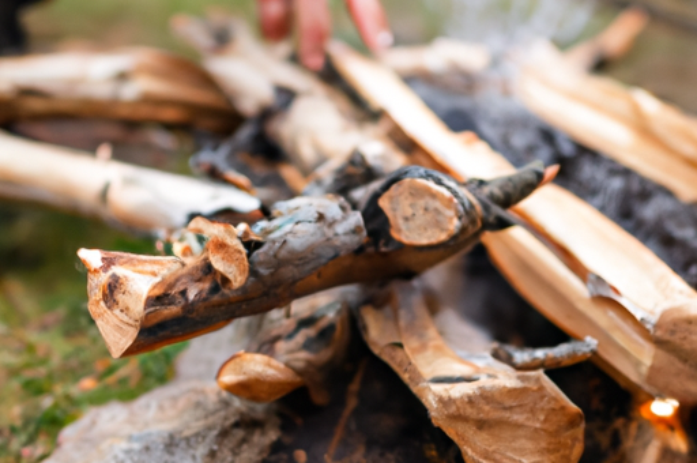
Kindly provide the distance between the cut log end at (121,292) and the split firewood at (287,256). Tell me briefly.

The distance is about 4.0 inches.

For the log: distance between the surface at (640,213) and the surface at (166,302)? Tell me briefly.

16.3 inches

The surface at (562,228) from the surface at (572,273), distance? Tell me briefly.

Somewhere around 1.6 inches.

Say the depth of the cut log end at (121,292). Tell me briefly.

Its depth is about 15.3 inches.

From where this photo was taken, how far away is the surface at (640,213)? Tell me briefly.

It's about 23.3 inches away.

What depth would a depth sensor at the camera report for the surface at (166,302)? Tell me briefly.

Approximately 15.8 inches.

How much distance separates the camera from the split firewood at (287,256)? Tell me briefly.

Estimated at 16.8 inches.

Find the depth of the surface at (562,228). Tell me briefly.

It's about 21.7 inches away.

